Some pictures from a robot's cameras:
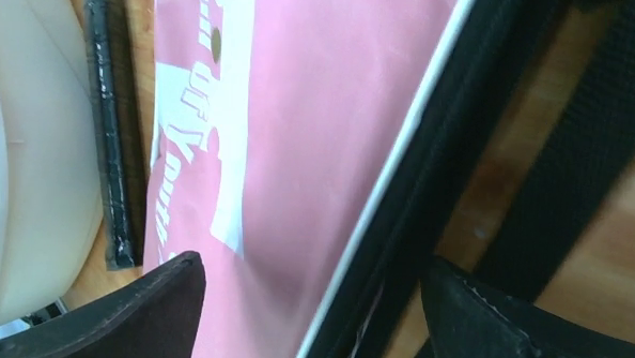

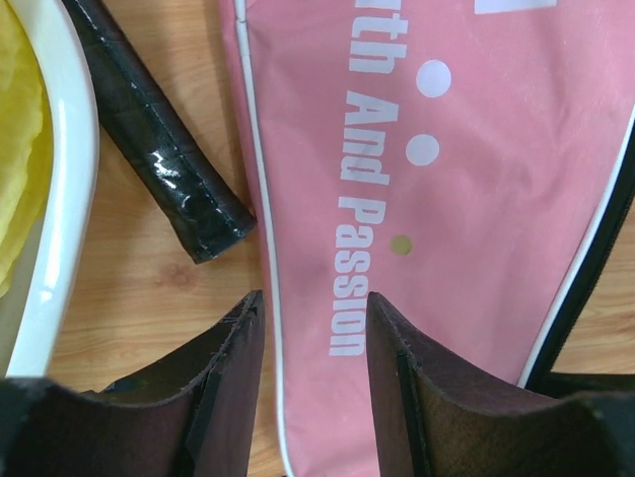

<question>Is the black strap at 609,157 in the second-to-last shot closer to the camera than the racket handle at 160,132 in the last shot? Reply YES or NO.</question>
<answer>YES</answer>
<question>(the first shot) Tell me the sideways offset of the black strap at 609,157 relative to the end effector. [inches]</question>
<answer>right by 3.0 in</answer>
